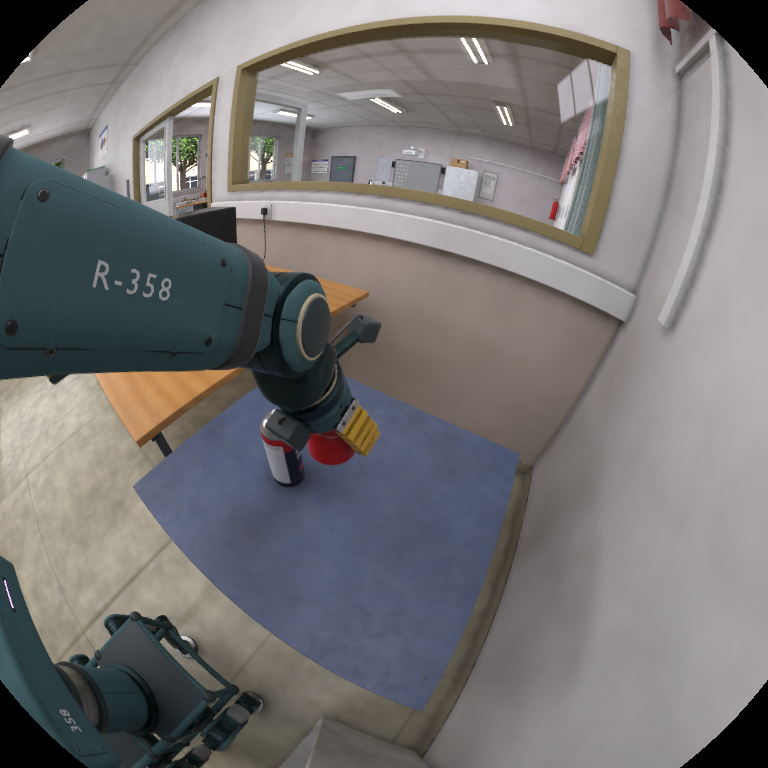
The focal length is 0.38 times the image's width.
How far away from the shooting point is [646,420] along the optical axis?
0.531 meters

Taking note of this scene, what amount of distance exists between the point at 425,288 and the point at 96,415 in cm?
225.4

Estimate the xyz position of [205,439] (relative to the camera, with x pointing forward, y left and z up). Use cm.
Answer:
(57.2, 40.6, -12.6)

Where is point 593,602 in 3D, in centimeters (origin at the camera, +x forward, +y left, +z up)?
(39.1, -45.6, -47.6)

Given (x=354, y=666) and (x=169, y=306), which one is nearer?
(x=169, y=306)

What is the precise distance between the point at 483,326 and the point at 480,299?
120 millimetres

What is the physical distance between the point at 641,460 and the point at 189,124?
29.112 feet

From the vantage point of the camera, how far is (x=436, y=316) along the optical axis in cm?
126.4

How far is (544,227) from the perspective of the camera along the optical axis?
83.9 cm

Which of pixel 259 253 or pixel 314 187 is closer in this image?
pixel 314 187

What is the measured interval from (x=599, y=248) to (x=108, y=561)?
7.925 ft

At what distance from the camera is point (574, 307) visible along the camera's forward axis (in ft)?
3.077

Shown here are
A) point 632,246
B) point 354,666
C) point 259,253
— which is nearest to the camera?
point 354,666

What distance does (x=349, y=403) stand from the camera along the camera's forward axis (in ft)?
0.946

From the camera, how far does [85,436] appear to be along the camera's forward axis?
1164mm

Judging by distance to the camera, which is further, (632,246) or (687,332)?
(632,246)

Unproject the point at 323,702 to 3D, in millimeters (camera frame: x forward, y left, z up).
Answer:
(558, 209, -1102)

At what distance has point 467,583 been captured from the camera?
0.409 metres

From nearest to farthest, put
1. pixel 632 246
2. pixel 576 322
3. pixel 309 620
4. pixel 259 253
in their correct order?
pixel 309 620 → pixel 632 246 → pixel 576 322 → pixel 259 253

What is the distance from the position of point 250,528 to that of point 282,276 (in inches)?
18.22

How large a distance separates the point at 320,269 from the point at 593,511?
155.1 centimetres

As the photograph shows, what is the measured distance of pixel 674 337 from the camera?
1.571ft

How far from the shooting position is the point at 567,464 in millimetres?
969
